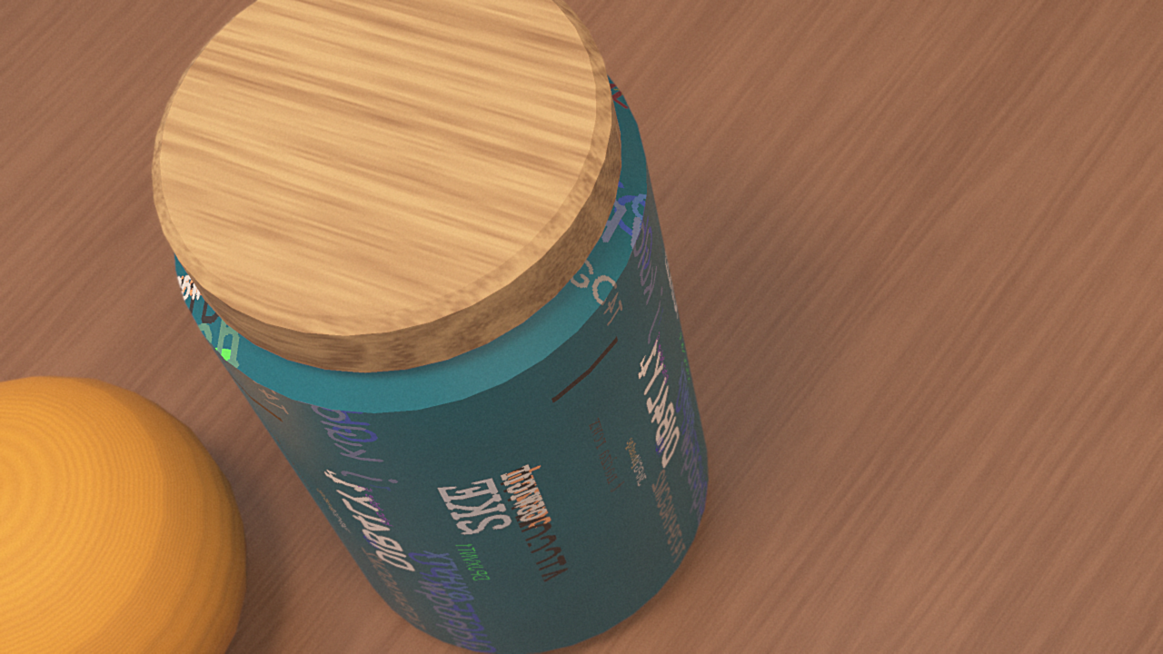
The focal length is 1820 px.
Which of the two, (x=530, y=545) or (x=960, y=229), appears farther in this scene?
(x=960, y=229)

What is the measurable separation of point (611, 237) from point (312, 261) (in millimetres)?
46

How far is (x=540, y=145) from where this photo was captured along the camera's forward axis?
264 millimetres

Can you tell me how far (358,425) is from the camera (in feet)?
0.900

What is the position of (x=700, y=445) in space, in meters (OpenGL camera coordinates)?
(0.023, -0.023, -0.358)

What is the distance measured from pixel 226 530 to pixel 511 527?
0.067m

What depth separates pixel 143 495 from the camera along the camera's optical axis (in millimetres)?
329

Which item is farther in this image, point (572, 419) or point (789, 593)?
point (789, 593)

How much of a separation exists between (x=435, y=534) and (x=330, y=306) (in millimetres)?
66

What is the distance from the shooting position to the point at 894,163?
411mm

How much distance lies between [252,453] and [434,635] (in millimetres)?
66

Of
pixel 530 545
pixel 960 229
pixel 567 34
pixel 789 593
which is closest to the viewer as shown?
pixel 567 34

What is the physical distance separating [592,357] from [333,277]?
4.4cm

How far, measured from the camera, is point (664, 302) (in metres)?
0.305

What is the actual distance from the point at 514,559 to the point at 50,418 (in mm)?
90

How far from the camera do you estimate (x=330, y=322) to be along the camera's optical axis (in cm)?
25.5

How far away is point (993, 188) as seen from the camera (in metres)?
0.403

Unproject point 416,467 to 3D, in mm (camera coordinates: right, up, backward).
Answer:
(-26, -22, -285)

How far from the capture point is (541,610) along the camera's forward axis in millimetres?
341

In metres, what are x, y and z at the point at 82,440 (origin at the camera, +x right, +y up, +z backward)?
(-0.091, -0.021, -0.330)

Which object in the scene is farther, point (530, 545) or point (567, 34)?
point (530, 545)

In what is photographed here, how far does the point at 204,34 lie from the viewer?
18.16 inches

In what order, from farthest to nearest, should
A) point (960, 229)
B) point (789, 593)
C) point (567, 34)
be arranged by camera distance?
point (960, 229) → point (789, 593) → point (567, 34)
